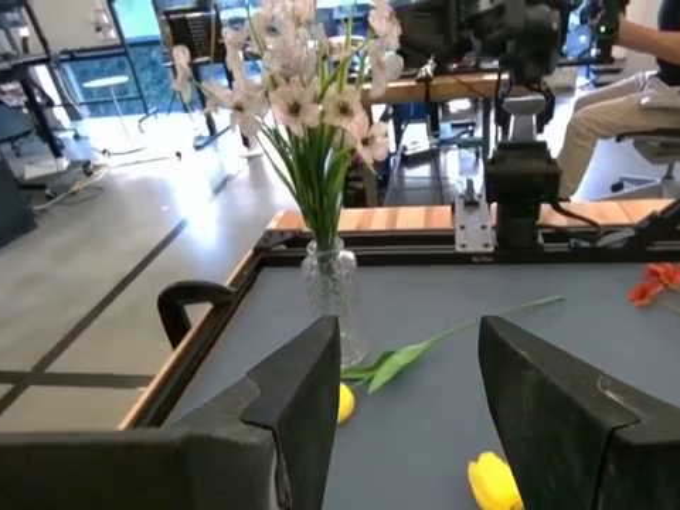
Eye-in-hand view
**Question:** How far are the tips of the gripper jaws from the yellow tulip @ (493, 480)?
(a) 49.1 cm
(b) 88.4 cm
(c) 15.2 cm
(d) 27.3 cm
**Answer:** d

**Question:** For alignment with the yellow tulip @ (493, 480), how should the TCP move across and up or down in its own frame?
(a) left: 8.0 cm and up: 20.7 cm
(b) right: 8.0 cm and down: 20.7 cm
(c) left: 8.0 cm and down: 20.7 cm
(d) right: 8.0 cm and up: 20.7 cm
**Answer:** b

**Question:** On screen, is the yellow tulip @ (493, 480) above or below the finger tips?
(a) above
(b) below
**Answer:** b

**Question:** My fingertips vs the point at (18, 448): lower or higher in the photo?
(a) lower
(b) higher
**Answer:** b

